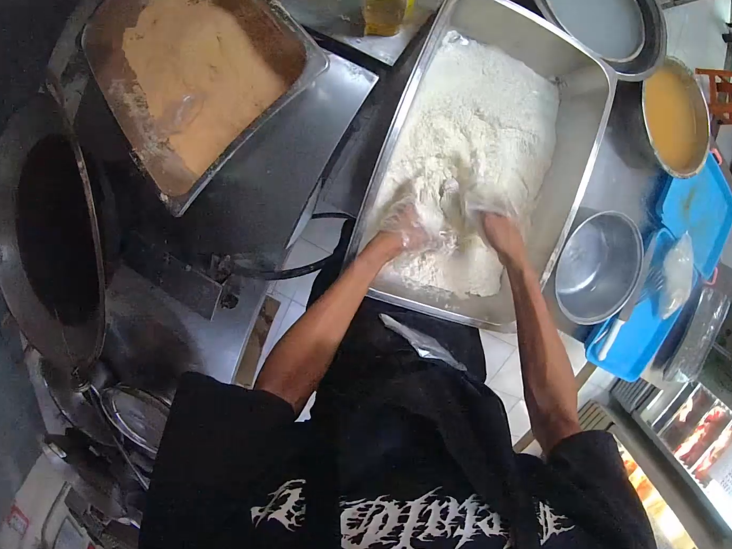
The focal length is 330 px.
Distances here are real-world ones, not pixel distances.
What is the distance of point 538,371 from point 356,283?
0.908 ft

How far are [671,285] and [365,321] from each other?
799 millimetres

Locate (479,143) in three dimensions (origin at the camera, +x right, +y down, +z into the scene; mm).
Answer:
(198, -238, 529)

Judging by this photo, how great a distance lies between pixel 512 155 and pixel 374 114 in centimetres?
33.0

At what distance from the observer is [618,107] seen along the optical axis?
504mm

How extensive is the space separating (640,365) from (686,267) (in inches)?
14.45

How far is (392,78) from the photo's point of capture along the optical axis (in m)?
0.516

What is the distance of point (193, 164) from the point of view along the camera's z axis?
0.504m

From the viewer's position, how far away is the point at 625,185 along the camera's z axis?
1.835ft

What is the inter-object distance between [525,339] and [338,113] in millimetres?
477

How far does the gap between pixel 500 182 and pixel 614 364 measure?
636 mm

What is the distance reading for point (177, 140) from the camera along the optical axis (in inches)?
19.17

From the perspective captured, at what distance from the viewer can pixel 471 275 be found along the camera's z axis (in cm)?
59.8

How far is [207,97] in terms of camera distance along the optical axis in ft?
1.542

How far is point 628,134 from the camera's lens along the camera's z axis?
529mm

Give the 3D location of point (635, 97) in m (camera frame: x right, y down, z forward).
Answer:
(0.624, -0.430, 0.489)

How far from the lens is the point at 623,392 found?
1.649 m

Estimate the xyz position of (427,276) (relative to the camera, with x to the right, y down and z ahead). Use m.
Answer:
(0.110, 0.003, 0.577)
